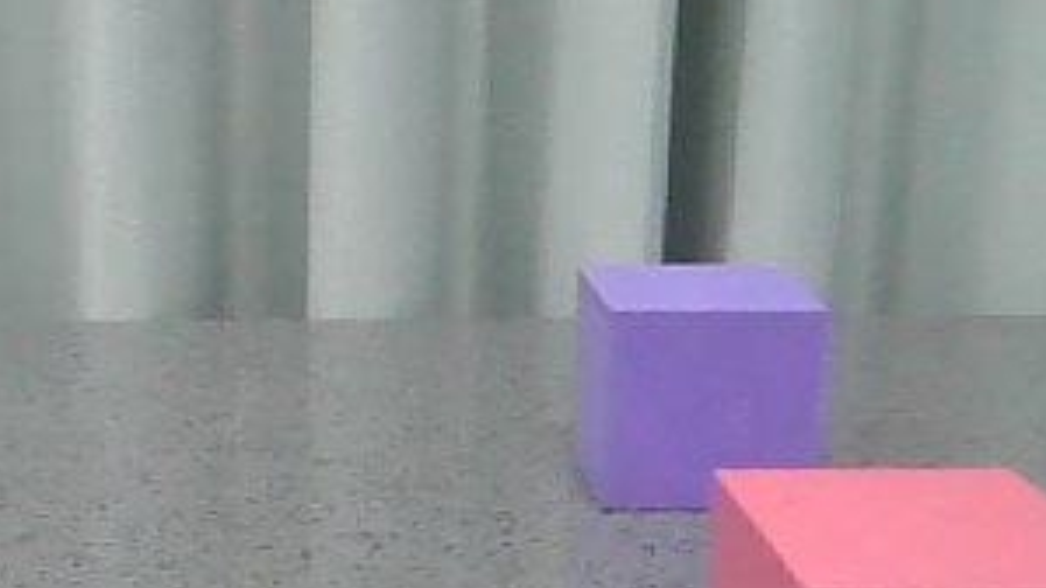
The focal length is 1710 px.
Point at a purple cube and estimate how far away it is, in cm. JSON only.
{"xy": [704, 358], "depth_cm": 48.2}
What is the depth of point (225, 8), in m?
0.72
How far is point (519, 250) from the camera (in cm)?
74.0
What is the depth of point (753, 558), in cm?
31.9
